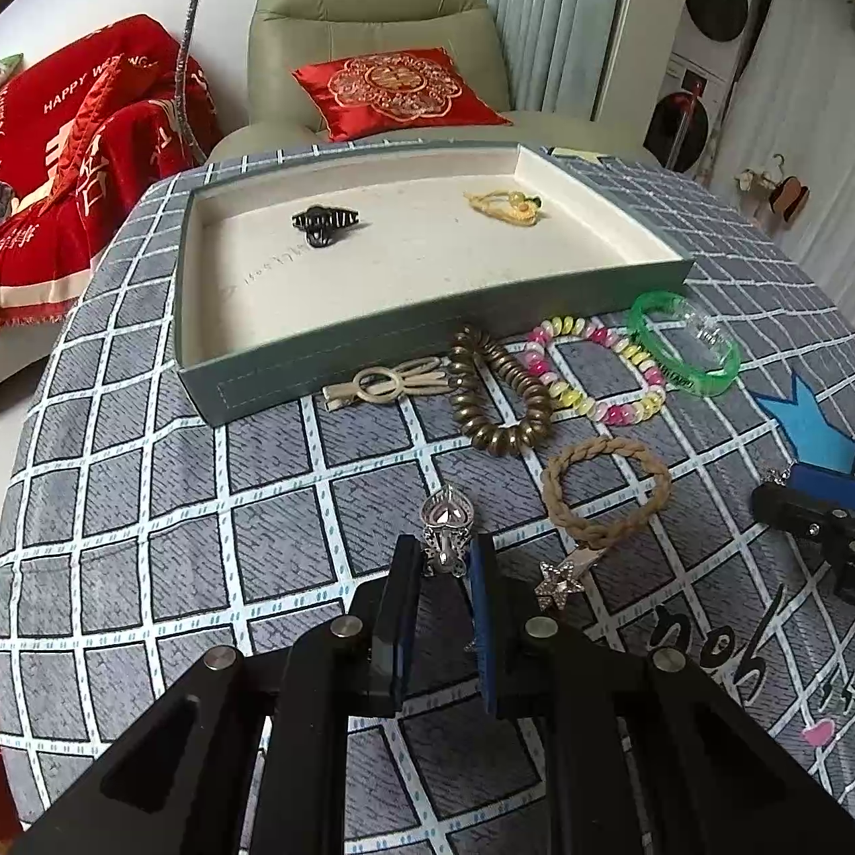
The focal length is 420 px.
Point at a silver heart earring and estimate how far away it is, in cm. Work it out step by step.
Position in the image: (446, 533)
Edges: (438, 570), (453, 486)
Apparent size = √((453 - 438)² + (570 - 486)²) = 85 px
Physical size ≈ 3.0 cm
Depth = focal length · physical size / apparent size = 420 · 3.0 / 85 = 14.8 cm
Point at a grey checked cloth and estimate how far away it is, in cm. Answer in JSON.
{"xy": [174, 493], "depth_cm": 13.6}
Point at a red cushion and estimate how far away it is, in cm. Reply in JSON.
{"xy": [399, 90], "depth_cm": 66.5}
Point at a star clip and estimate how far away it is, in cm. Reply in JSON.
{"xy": [567, 580], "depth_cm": 13.1}
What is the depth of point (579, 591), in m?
0.132
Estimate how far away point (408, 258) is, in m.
0.224
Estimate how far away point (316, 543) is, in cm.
13.4
